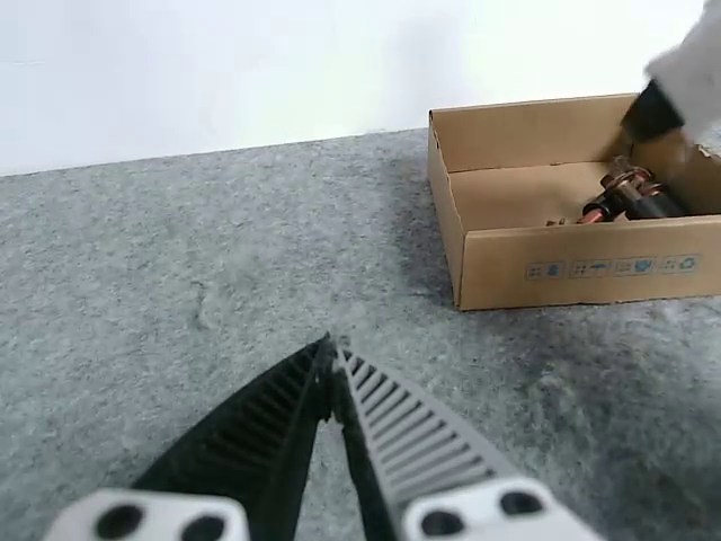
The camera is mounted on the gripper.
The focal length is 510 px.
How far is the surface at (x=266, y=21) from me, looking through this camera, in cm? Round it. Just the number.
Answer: 39
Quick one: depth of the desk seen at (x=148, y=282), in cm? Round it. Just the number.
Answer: 32
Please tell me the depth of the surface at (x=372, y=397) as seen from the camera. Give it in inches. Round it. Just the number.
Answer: 4
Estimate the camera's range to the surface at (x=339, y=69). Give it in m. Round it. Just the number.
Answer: 0.42
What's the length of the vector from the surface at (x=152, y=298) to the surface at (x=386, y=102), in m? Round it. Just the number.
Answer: 0.25
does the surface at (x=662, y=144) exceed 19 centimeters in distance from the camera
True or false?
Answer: True.
